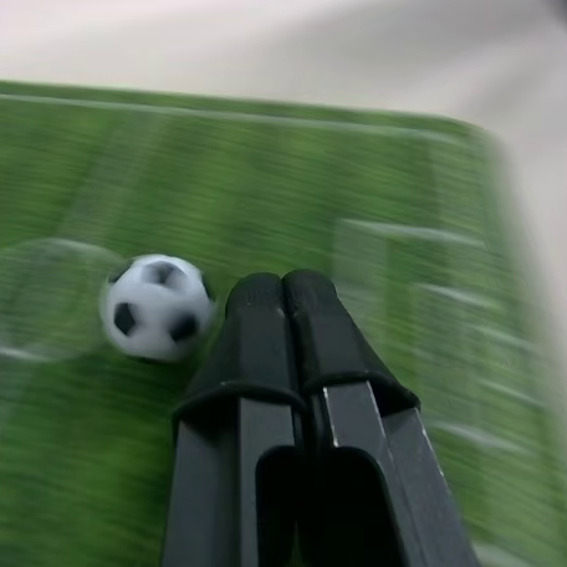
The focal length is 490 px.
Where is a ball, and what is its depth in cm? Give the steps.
Pixel: (157, 308)
Edges: (101, 298), (214, 316)
Span in pixels = √((214 - 101)² + (316 - 298)²) = 114 px
True span ≈ 2.5 cm
Depth = focal length · true span / span in pixels = 490 · 2.5 / 114 = 10.7 cm
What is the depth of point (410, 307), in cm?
11.8
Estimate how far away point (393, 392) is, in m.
0.07
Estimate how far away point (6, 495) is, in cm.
9.3
